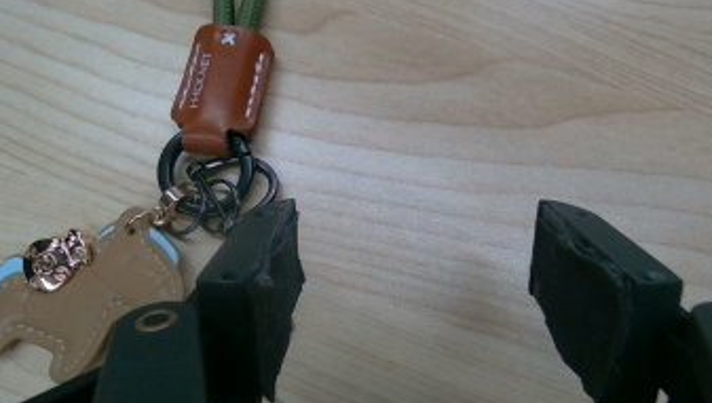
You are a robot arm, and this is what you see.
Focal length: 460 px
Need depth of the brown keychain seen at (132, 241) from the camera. 13.1 cm
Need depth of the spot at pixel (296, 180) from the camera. 13.8 cm
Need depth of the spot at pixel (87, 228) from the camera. 13.8 cm
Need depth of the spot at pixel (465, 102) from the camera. 14.2 cm
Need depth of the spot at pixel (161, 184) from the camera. 13.5 cm
